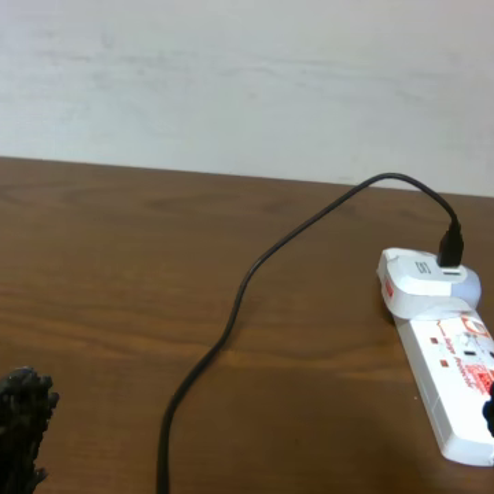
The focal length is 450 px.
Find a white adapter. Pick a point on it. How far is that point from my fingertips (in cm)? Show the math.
Where the fingertips would meet: pixel (257, 408), depth ≈ 9.5 cm
White adapter: pixel (431, 294), depth ≈ 32.4 cm
Forward = object depth − fingertip depth = 32.4 − 9.5 = 22.9 cm
Right of the fingertips ≈ 12.7 cm
Down from the fingertips ≈ 0.1 cm
Distance = √(forward² + right² + down²) = √(22.9² + 12.7² + 0.1²) = 26.2 cm
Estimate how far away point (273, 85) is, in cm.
55.5
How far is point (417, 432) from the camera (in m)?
0.281
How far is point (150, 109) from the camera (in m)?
0.574
